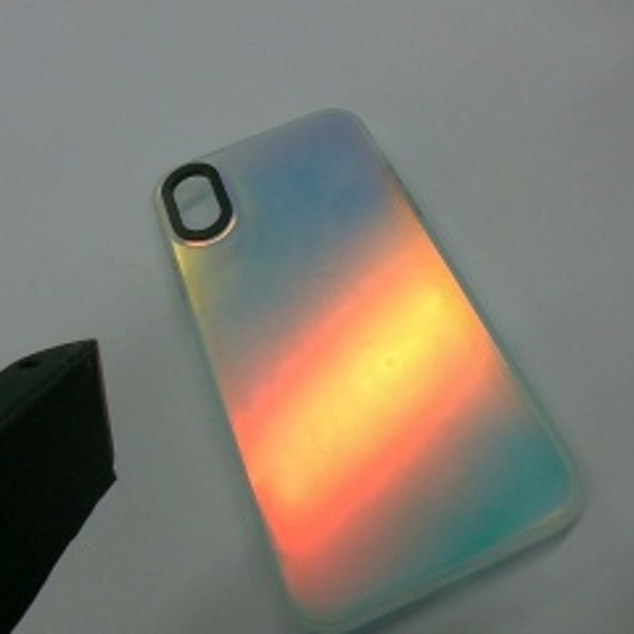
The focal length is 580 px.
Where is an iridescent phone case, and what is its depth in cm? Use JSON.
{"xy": [408, 466], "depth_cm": 14.6}
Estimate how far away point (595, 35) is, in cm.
21.8
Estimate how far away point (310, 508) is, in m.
0.143
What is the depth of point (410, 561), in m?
0.136
